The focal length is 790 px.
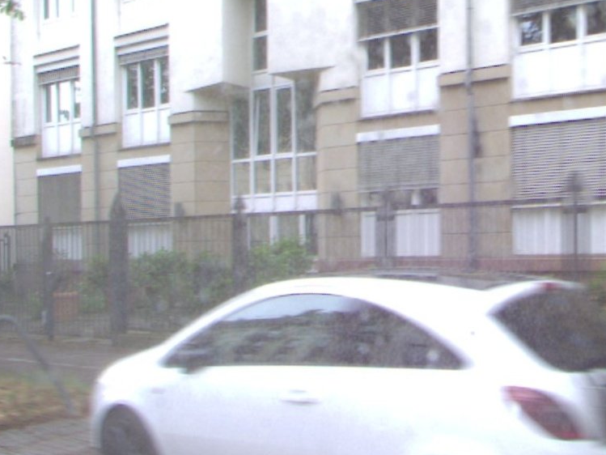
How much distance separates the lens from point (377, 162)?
17.4 metres

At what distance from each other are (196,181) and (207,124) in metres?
1.43

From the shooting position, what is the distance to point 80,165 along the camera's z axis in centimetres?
2431

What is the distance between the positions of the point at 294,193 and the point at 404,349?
15605mm

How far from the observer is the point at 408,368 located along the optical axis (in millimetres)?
3889

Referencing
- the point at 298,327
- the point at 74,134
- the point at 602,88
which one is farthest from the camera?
the point at 74,134

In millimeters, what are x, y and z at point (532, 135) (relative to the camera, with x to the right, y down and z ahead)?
(4433, -1726, 14893)

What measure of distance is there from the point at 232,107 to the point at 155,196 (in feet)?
23.8

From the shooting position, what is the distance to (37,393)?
8.35 metres

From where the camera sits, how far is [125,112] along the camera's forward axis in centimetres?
2325

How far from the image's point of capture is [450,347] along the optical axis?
3785 millimetres

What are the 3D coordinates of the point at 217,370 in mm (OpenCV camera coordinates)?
(-479, 804, 4775)

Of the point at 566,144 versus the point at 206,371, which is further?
the point at 566,144

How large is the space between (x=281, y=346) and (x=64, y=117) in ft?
74.0

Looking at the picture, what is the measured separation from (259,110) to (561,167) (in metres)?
8.69

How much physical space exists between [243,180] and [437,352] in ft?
60.9

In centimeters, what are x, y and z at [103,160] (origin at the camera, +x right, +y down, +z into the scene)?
(-537, -176, 2357)

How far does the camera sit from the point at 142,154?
73.7 feet

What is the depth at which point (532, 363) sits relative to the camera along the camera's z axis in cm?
358

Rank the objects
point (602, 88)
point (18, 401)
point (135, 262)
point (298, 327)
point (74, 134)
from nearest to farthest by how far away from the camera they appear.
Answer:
point (298, 327), point (18, 401), point (135, 262), point (602, 88), point (74, 134)

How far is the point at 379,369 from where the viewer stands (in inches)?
158

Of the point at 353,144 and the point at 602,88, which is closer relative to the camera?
the point at 602,88

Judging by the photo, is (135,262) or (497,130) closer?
(135,262)
